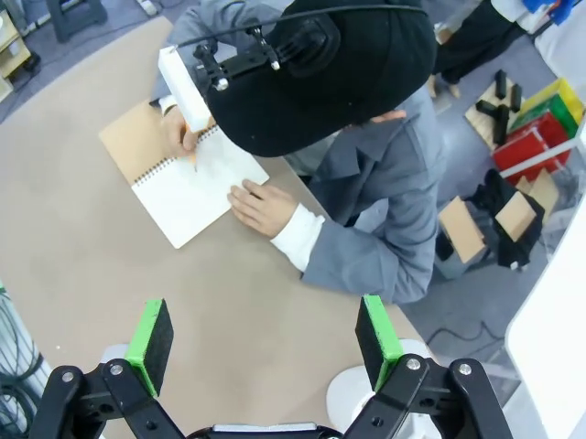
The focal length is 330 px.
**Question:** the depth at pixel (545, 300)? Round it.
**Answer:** 27 inches

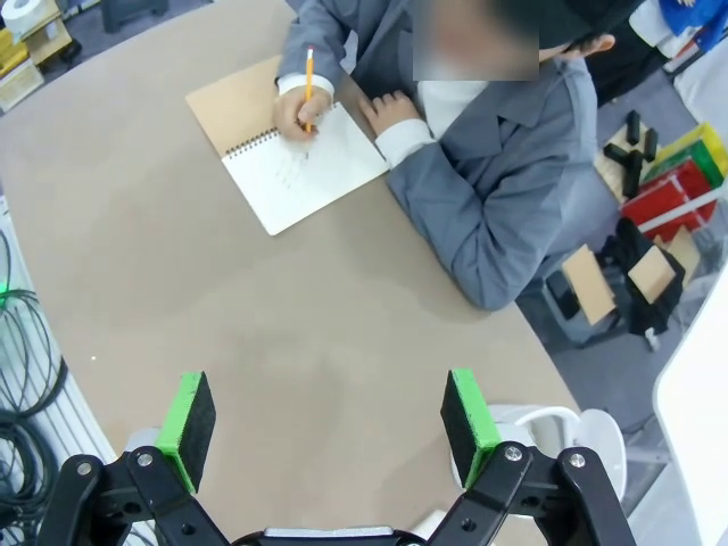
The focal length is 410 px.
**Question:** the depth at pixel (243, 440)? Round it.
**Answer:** 19 inches

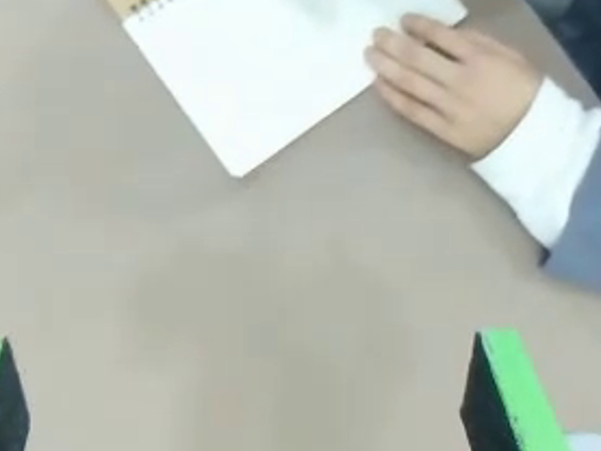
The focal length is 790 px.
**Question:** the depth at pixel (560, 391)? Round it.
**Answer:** 21 inches

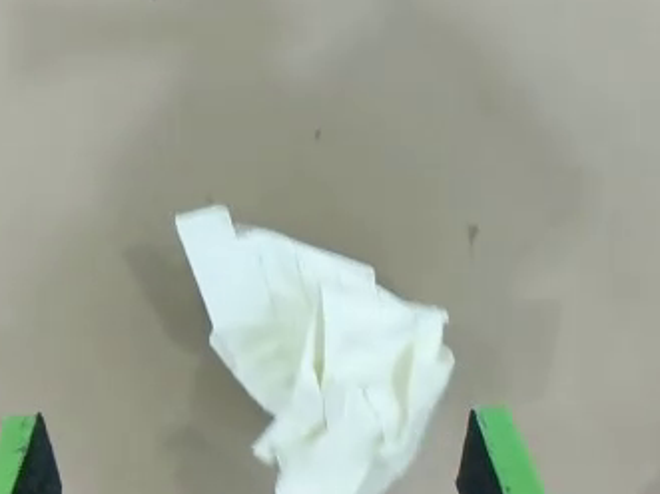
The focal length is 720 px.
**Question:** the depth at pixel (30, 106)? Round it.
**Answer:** 6 inches

